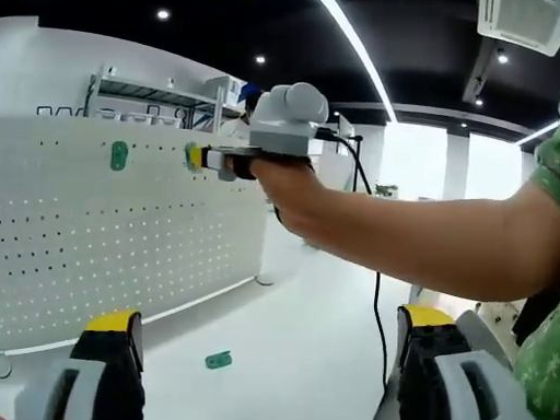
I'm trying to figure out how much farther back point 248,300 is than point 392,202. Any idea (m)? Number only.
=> 0.32
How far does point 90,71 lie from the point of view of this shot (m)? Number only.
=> 1.52
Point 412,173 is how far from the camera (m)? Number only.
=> 4.87
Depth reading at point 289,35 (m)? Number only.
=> 2.49
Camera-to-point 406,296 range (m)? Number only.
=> 0.59
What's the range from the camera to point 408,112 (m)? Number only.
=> 4.58
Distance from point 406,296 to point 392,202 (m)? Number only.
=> 0.54
